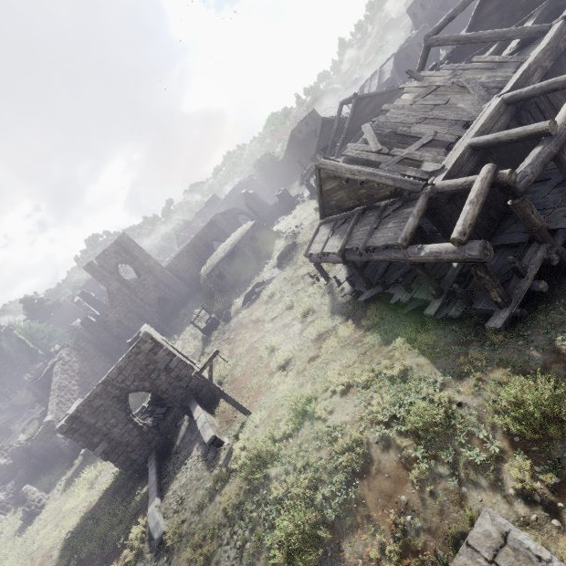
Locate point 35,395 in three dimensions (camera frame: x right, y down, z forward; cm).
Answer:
(-3014, 1367, 3530)

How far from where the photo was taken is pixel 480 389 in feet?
25.4

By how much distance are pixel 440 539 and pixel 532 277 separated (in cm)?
736

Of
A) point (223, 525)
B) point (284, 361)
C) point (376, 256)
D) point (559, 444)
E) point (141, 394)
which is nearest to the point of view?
point (559, 444)

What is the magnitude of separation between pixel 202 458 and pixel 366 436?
7.96m

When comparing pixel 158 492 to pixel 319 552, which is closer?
pixel 319 552

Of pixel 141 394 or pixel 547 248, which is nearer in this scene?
pixel 547 248

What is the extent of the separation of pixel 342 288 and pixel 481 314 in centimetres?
851

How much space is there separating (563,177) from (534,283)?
149 inches

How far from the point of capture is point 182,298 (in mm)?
36516

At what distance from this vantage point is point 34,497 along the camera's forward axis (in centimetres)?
2039

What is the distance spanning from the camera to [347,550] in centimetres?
709

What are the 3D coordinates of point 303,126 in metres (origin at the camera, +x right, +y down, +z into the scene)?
(4.86, -37.38, 69.41)

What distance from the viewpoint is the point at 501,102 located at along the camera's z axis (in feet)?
35.8

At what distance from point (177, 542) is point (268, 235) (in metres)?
26.7

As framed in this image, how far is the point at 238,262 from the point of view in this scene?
1340 inches

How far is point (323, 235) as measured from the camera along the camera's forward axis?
1754cm

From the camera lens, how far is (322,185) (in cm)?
1541

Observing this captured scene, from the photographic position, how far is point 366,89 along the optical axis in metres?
43.0

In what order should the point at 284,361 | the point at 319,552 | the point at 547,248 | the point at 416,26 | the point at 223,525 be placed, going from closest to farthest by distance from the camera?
the point at 319,552 < the point at 547,248 < the point at 223,525 < the point at 284,361 < the point at 416,26

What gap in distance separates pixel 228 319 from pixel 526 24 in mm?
25929

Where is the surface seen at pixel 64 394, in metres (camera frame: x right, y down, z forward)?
(-19.91, 10.15, 26.46)

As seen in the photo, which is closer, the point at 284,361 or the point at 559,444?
the point at 559,444
